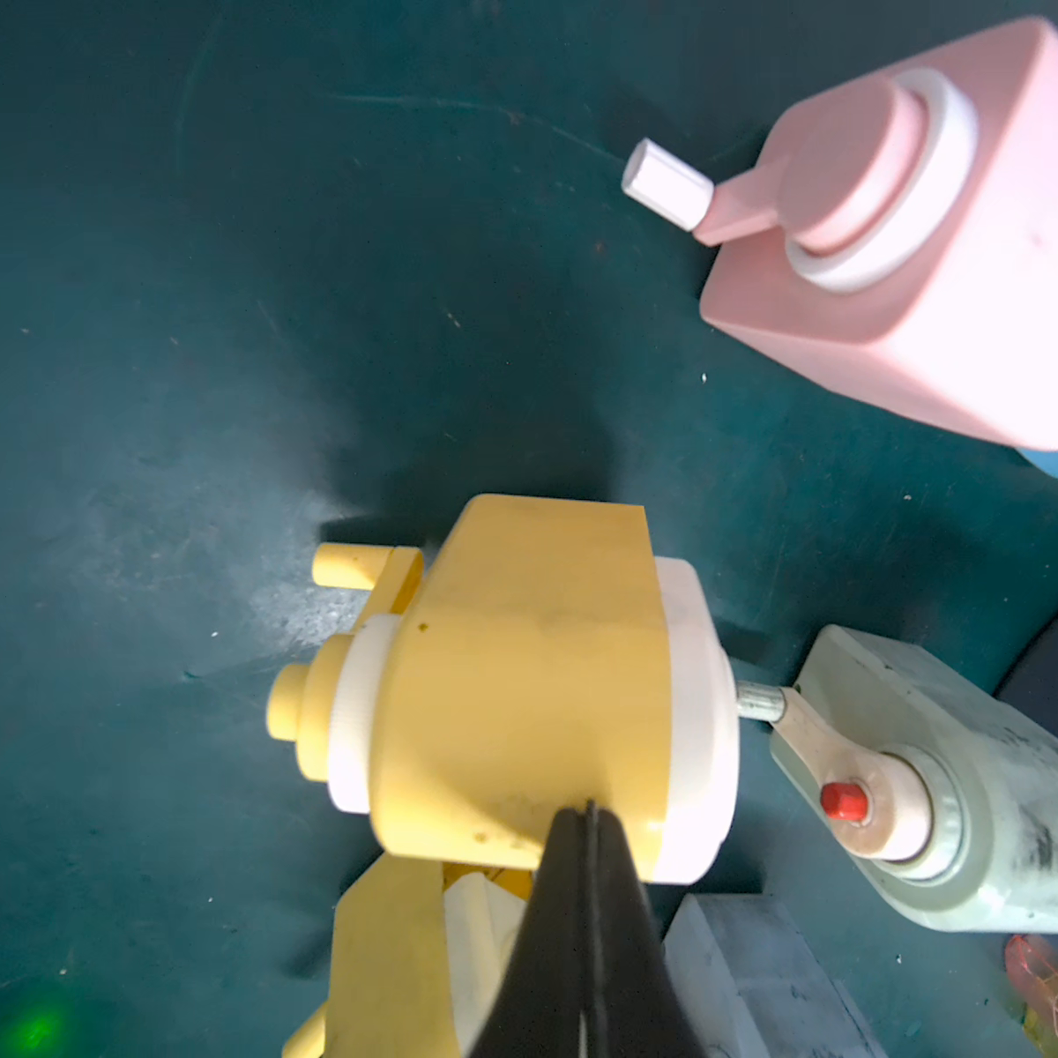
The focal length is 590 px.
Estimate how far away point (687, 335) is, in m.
0.170
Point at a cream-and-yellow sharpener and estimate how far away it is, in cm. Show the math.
Position in the image: (524, 689)
Edge pixels: (313, 662), (736, 702)
Apparent size = sqrt((736 - 313)^2 + (702 - 662)^2) = 425 px
Physical size: about 7.7 cm
Distance from the camera = focal length * physical size / apparent size = 590 * 7.7 / 425 = 10.7 cm
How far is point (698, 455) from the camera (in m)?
0.184
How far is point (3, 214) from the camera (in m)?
0.118
